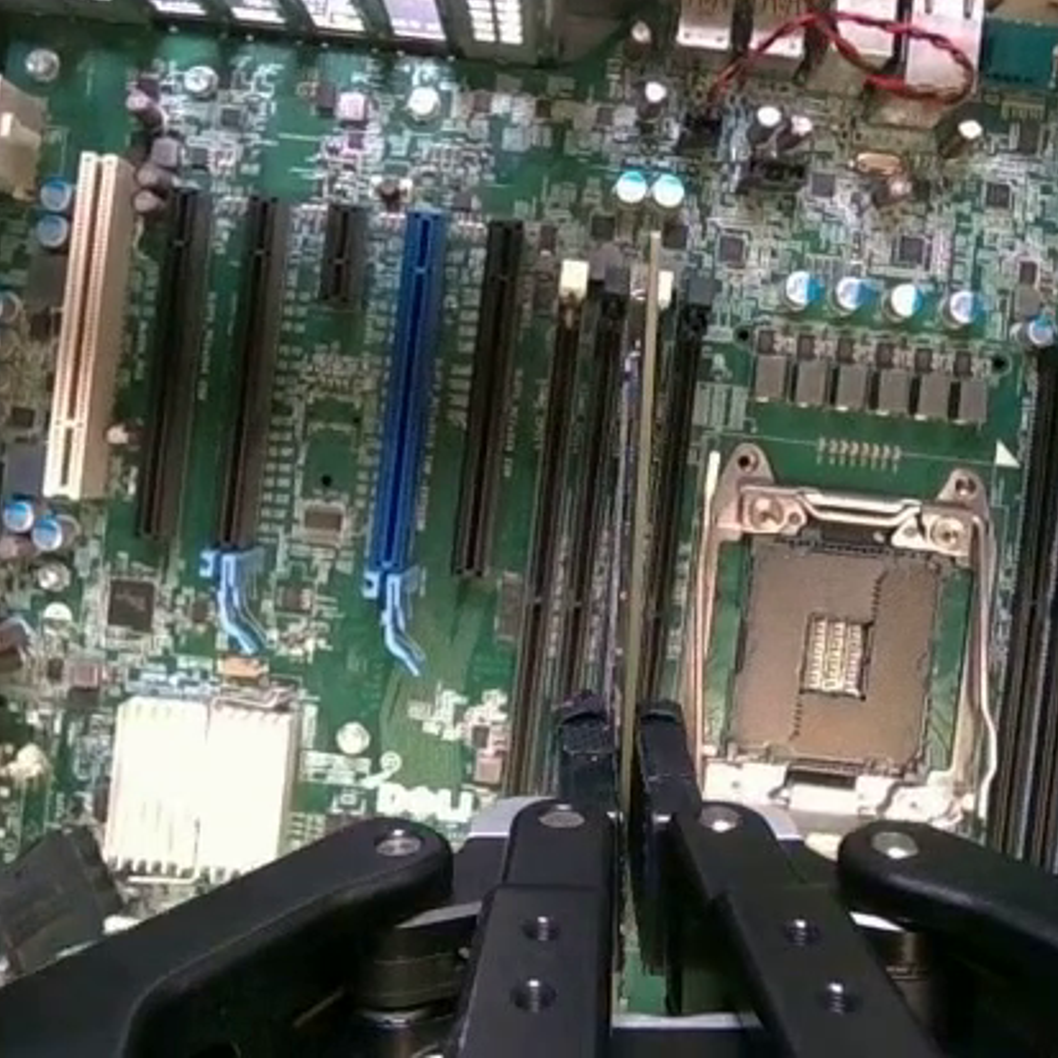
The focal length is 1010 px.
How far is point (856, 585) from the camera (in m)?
0.257
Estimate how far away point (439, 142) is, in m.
0.260
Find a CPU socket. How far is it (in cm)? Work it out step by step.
Location: (836, 628)
Endpoints: (826, 817), (864, 491)
Span in pixels = √((864 - 826)² + (817 - 491)²) = 328 px
Real span ≈ 8.3 cm
Distance = focal length × real span / span in pixels = 1010 × 8.3 / 328 = 25.6 cm
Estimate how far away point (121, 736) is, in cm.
24.9
